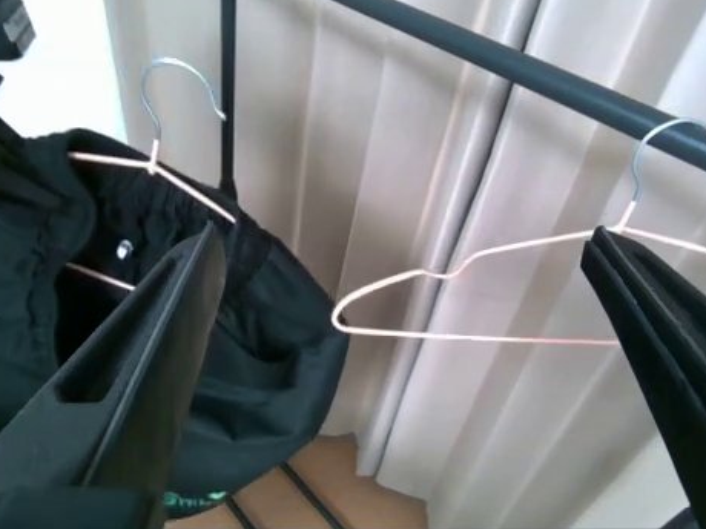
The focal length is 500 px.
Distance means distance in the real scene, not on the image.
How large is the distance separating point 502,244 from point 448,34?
37.1cm

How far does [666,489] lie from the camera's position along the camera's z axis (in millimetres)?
740

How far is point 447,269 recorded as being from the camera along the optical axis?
0.84 m

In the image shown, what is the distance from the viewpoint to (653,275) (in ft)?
0.43

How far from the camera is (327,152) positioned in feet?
2.85

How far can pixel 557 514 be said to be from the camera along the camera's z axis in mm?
940

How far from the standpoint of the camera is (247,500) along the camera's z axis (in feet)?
3.99

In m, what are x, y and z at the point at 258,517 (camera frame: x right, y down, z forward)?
(-0.228, 0.613, 1.192)

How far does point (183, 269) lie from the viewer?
0.14m

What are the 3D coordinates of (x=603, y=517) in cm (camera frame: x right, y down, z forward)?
(45.5, 45.9, 86.7)

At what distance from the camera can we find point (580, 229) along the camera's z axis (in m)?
0.66

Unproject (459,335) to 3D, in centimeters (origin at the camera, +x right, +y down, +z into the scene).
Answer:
(19.4, 12.8, 89.3)

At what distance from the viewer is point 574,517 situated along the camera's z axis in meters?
0.91
